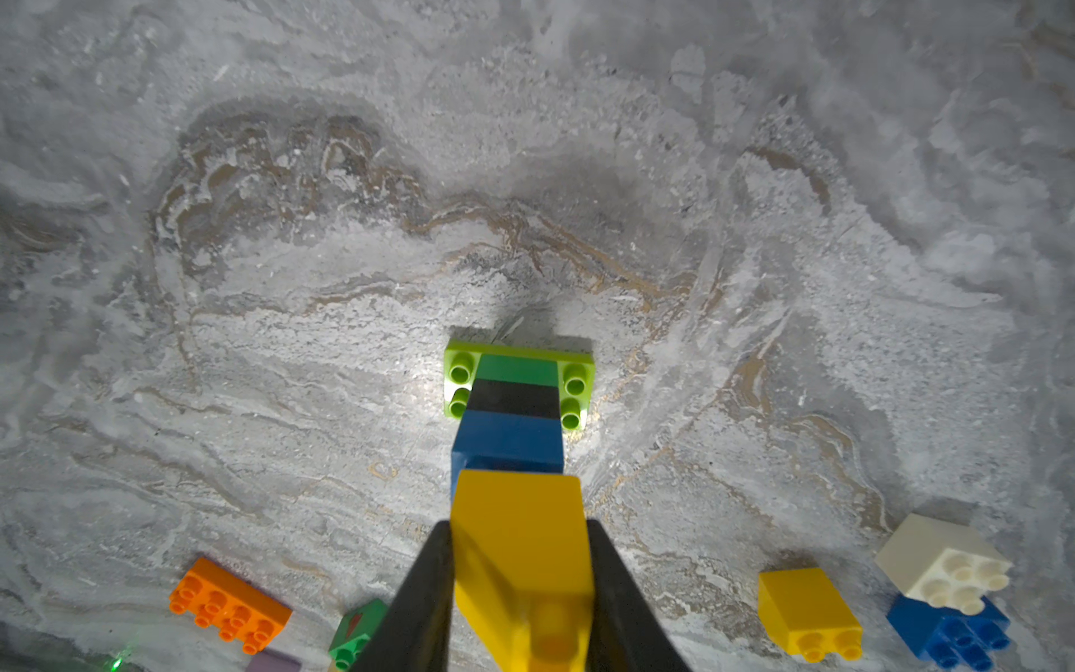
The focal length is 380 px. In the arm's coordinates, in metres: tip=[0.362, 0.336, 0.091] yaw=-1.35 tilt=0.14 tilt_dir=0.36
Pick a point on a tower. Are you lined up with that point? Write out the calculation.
Tower: pixel (506, 436)
Spot straight below the gripper: (523, 543)
Error right in the picture ≈ -0.005 m
Error up in the picture ≈ 0.013 m
Picture right, in the arm's axes = (cos(yaw), sin(yaw)) = (cos(-1.35), sin(-1.35)) = (0.219, -0.976)
Picture up, in the arm's axes = (-sin(yaw), cos(yaw)) = (0.976, 0.219)
Move = error right × picture right + error up × picture up = -0.005 × (0.219, -0.976) + 0.013 × (0.976, 0.219) = (0.012, 0.008) m
Target = tip + move = (0.362, 0.336) + (0.012, 0.008) = (0.374, 0.344) m
Length of the move = √(0.012² + 0.008²) = 0.014 m
Lined up (within 0.02 m)? 0.014 < 0.02, so yes
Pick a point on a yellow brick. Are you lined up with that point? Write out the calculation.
Yellow brick: pixel (517, 499)
Spot straight below the gripper: (523, 543)
Error right in the picture ≈ -0.001 m
Error up in the picture ≈ 0.015 m
Picture right, in the arm's axes = (cos(yaw), sin(yaw)) = (cos(-1.35), sin(-1.35)) = (0.219, -0.976)
Picture up, in the arm's axes = (-sin(yaw), cos(yaw)) = (0.976, 0.219)
Move = error right × picture right + error up × picture up = -0.001 × (0.219, -0.976) + 0.015 × (0.976, 0.219) = (0.014, 0.004) m
Target = tip + move = (0.362, 0.336) + (0.014, 0.004) = (0.376, 0.340) m
Length of the move = √(0.014² + 0.004²) = 0.015 m
Lined up (within 0.02 m)? 0.015 < 0.02, so yes
